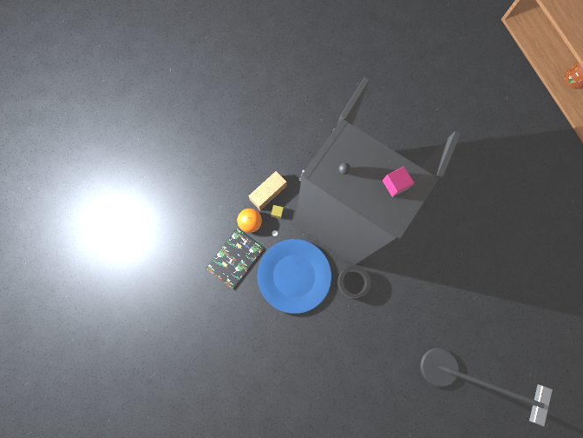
How far back from the lens is the box at x=267, y=190? Answer in m. 1.44m
What's the depth of pixel x=232, y=237 in this frame? Answer in m. 1.45m
please estimate depth for the block at x=398, y=181
Answer in m. 0.90m
Find the distance between the plate at x=294, y=275 and the camera. Answer in m. 1.43m
How far into the scene is pixel x=233, y=270, counting from the camera? Answer in m. 1.43m
camera to pixel x=379, y=265 distance pls
Answer in m. 1.45m
